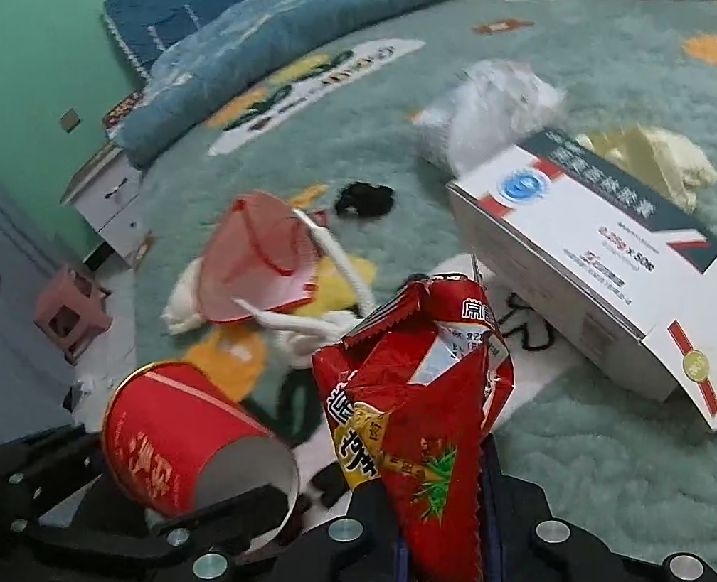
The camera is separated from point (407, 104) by forty-three centimetres.
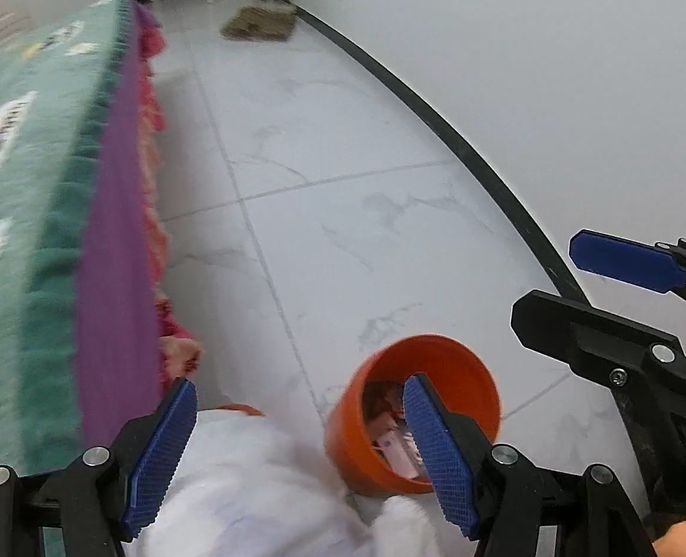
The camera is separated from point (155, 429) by eight centimetres.
